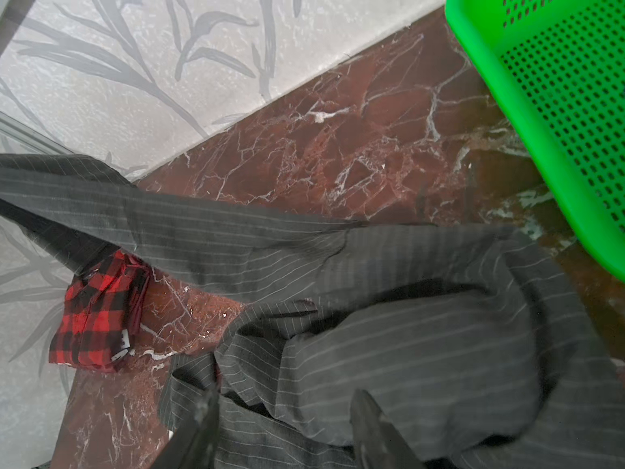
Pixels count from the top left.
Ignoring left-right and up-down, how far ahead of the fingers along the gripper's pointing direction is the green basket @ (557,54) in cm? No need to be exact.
About 30 centimeters.
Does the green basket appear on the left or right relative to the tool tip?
Right.
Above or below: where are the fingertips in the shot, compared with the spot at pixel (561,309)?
Below.
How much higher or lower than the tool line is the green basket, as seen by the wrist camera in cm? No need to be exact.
13 centimeters up.
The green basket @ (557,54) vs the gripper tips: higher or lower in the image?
Higher.
